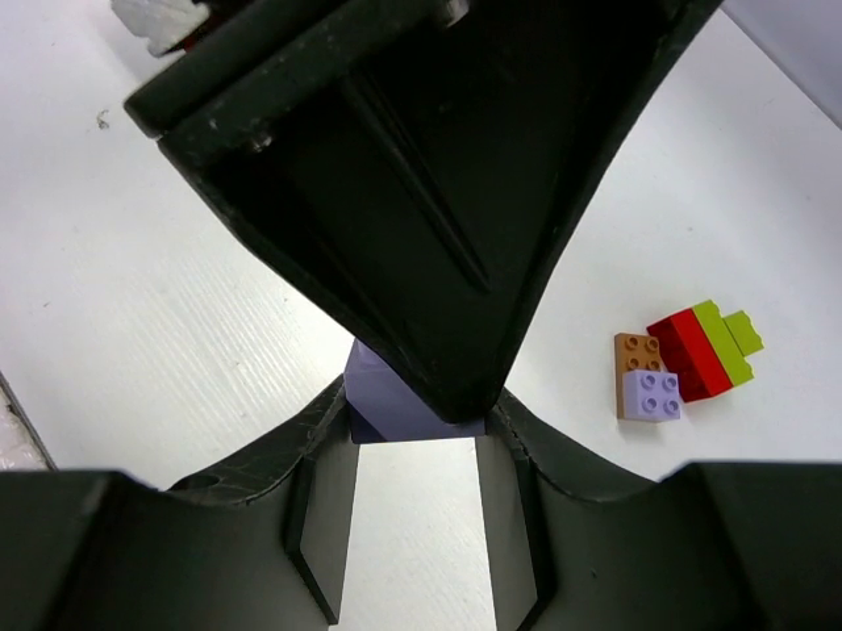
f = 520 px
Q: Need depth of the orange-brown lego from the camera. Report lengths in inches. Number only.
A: 14.9
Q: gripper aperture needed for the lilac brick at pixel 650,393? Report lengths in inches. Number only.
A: 1.4
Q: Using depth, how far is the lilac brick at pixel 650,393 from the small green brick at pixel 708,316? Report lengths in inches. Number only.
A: 3.0
